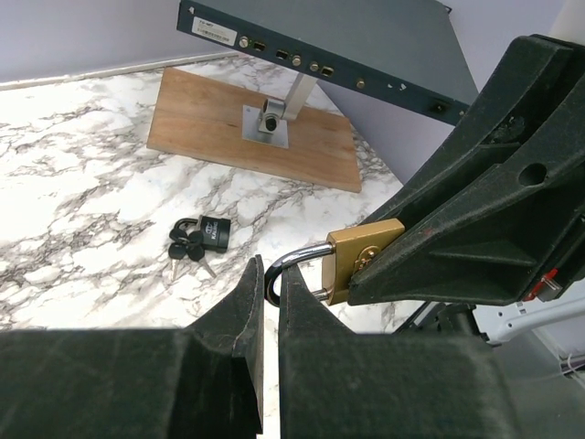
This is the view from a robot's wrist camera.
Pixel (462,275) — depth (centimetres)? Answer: 15.5 cm
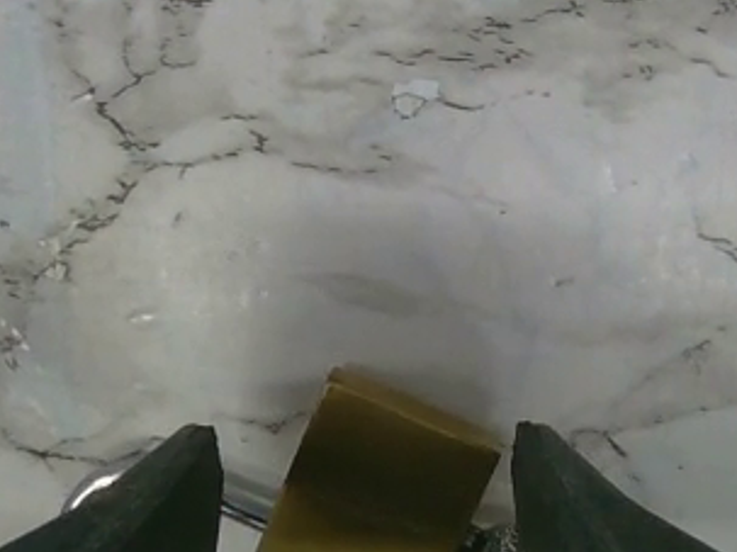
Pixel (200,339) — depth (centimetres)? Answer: 16.5 cm
